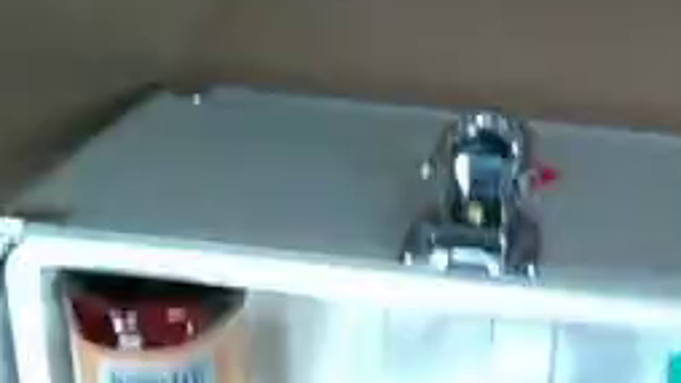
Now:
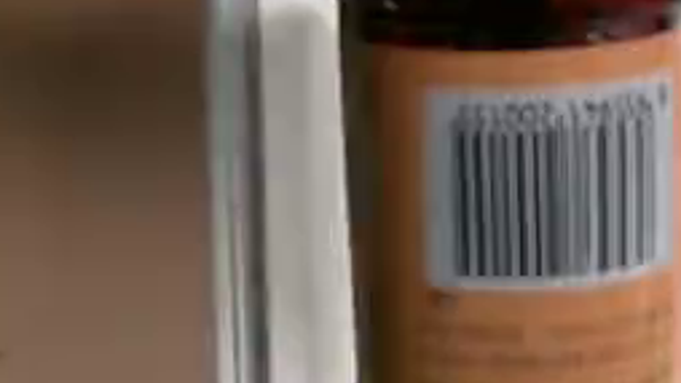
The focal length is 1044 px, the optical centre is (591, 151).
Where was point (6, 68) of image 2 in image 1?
out of view
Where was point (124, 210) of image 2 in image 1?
out of view
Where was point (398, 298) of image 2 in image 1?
moved
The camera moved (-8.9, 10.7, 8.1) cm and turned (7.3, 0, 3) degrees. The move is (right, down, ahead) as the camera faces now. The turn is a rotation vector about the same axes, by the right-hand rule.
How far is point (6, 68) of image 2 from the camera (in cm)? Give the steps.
In image 1: out of view, so can't triangulate
Estimated depth ≈ 29.6 cm
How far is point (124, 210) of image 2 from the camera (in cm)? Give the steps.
In image 1: out of view, so can't triangulate
Estimated depth ≈ 30.6 cm
